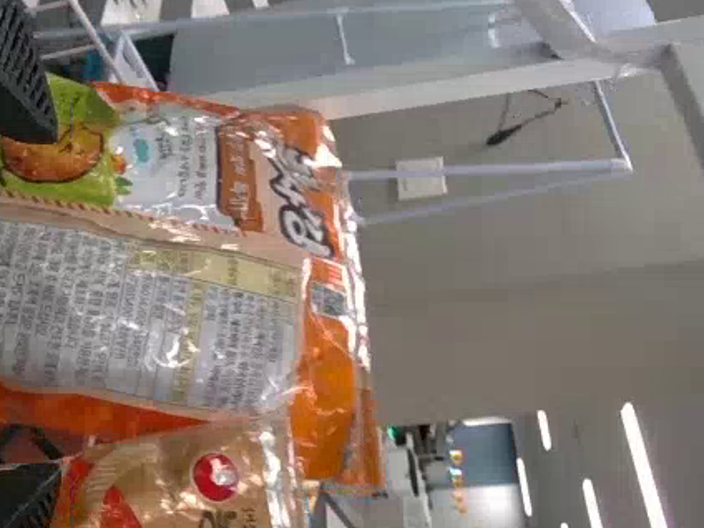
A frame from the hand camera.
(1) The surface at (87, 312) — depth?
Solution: approx. 0.193 metres
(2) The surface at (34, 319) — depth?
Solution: approx. 0.187 metres
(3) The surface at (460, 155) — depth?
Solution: approx. 1.664 metres
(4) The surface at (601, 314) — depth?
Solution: approx. 1.558 metres
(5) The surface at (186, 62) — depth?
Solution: approx. 2.001 metres
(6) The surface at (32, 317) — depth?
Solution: approx. 0.187 metres
